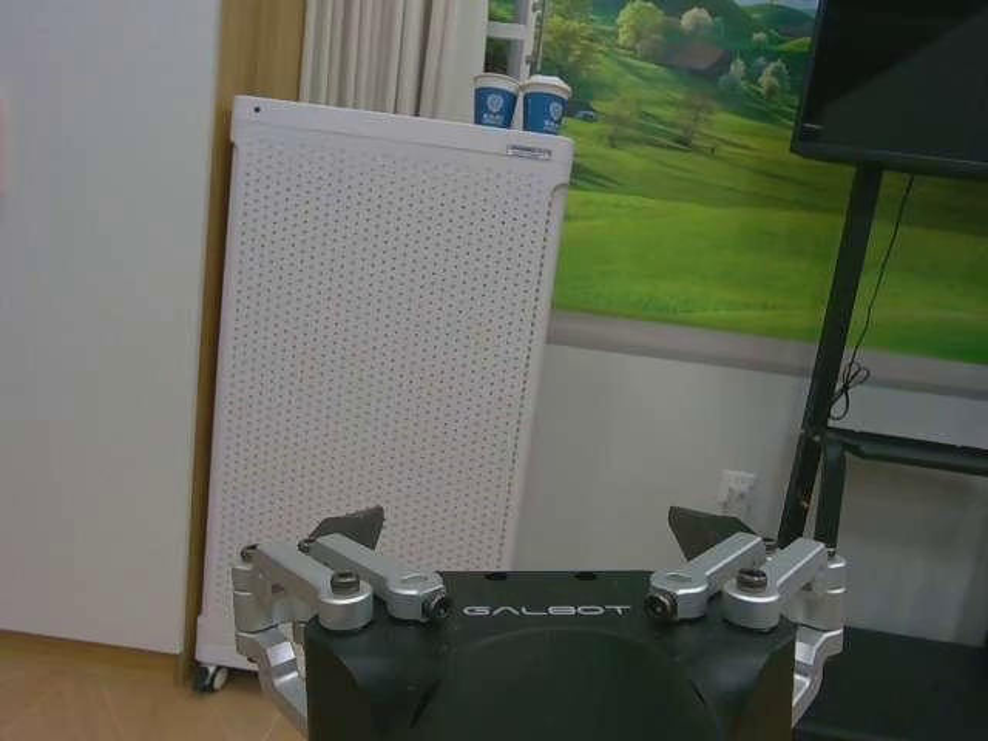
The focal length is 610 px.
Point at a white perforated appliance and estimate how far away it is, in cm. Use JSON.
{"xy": [392, 240], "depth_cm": 99.1}
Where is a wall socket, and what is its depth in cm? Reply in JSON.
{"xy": [735, 493], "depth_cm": 149.5}
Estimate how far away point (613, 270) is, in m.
1.454
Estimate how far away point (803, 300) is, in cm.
144.1
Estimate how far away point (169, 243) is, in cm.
99.1
